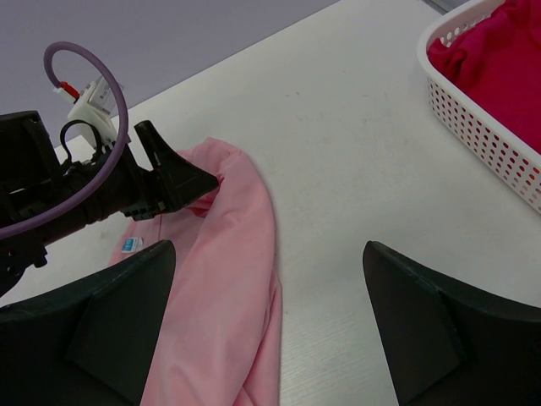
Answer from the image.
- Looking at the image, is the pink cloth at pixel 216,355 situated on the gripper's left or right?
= left
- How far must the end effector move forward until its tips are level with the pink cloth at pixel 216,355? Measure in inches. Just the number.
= 1
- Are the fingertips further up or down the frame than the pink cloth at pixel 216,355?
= up
